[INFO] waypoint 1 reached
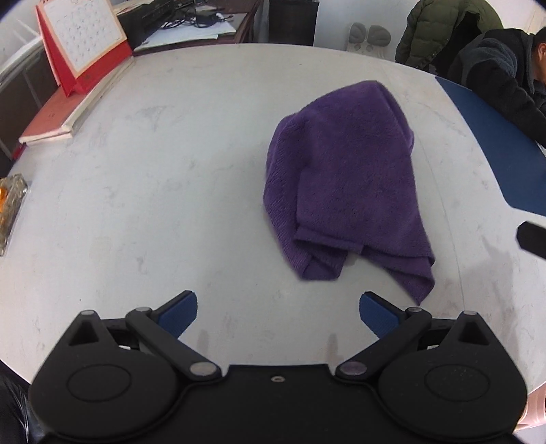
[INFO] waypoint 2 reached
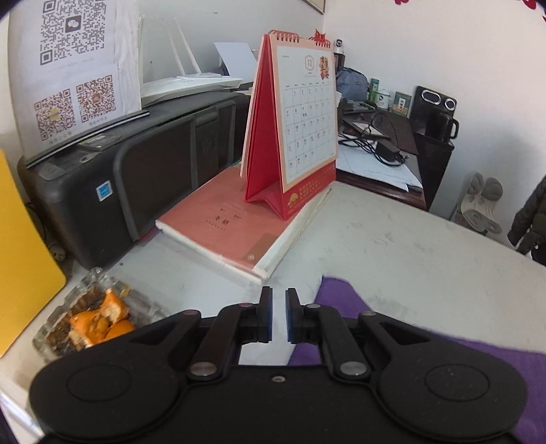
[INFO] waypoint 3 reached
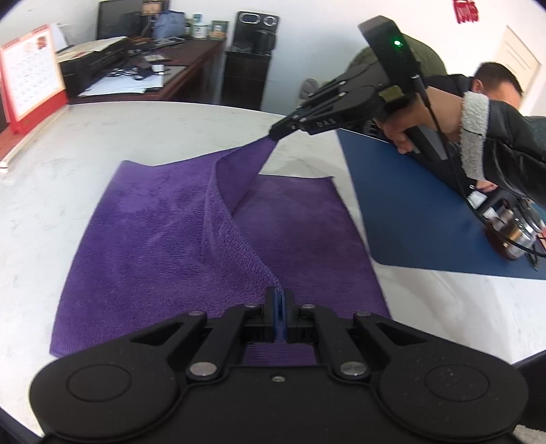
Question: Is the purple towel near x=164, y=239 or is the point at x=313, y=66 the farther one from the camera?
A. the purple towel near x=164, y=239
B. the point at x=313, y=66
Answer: B. the point at x=313, y=66

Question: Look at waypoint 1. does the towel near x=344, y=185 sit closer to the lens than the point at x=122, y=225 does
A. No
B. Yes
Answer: B. Yes

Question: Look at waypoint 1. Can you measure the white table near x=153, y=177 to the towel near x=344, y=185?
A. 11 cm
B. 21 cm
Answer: B. 21 cm

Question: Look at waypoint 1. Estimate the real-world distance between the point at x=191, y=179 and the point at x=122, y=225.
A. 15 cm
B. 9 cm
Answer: B. 9 cm

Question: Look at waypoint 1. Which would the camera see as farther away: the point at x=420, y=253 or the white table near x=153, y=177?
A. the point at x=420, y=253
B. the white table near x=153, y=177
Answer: B. the white table near x=153, y=177

